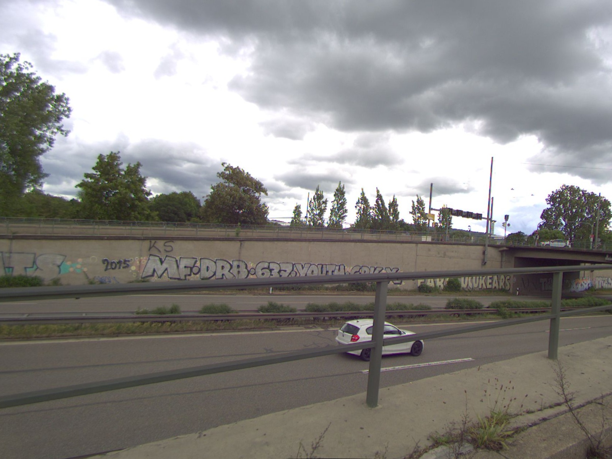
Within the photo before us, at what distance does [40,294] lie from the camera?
81.1ft

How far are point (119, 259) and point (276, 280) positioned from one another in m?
13.2

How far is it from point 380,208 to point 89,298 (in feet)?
157

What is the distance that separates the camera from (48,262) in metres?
28.4

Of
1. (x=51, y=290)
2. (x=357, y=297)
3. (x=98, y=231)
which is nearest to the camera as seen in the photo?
(x=51, y=290)

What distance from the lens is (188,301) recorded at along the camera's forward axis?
25.6 m

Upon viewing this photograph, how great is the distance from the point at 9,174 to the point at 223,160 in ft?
70.9

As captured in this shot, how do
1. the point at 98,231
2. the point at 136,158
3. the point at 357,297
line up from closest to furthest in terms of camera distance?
the point at 357,297, the point at 98,231, the point at 136,158

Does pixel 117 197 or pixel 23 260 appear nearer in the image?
pixel 23 260

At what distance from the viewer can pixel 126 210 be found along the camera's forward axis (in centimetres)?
3988

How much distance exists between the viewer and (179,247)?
1272 inches

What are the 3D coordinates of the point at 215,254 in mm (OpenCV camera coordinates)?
(-7845, 2121, 33728)

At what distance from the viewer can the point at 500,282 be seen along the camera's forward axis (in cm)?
5335

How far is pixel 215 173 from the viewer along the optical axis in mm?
44962

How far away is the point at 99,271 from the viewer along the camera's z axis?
29751 mm

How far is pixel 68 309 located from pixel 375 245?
2962 cm

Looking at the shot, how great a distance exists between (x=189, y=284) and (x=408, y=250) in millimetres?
25435

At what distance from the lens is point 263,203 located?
4567cm

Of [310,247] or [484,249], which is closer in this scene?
[310,247]

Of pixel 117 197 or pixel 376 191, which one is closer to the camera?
pixel 117 197

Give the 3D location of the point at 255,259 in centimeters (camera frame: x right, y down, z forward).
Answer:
(-464, 264, 3542)

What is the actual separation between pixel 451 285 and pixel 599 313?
16416mm

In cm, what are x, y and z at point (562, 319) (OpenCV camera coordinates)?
(2023, 681, 2833)
